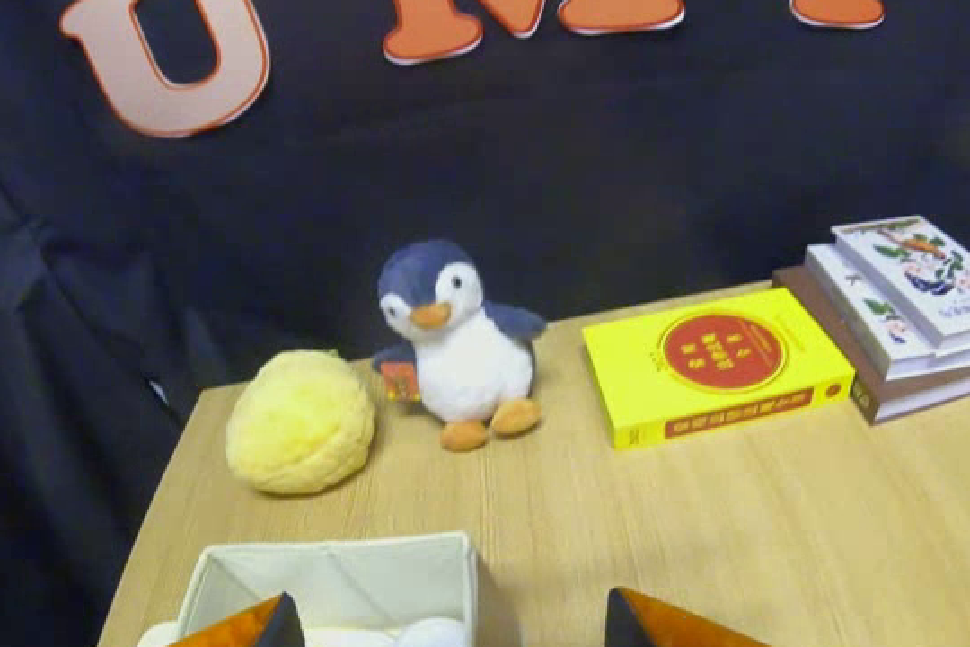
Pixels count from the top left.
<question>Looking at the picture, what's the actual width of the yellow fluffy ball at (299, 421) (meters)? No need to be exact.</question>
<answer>0.15 meters.</answer>
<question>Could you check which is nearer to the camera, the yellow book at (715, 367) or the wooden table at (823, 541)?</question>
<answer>The wooden table.</answer>
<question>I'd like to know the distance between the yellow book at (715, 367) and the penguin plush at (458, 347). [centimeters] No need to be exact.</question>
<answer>26 centimeters.</answer>
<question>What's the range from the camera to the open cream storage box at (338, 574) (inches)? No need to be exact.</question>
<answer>14 inches.</answer>
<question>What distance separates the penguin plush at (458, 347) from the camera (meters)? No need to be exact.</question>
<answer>0.57 meters.</answer>
